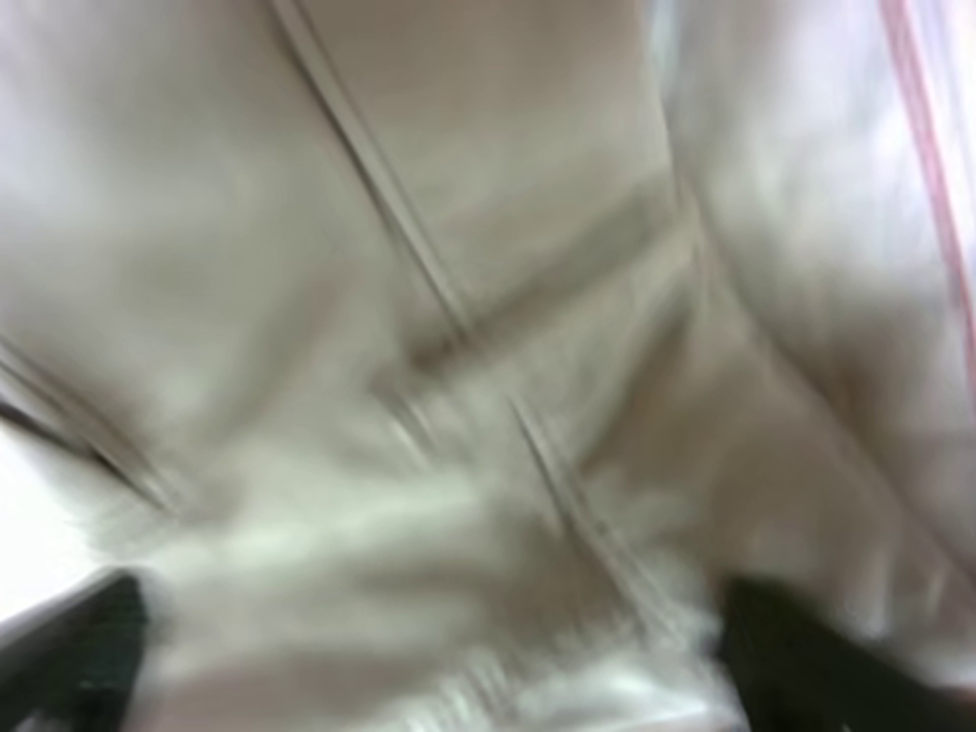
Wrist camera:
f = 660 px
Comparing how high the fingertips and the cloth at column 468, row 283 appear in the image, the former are lower.
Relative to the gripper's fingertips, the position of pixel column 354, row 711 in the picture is lower.
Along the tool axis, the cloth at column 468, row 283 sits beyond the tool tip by 4.8 centimetres.
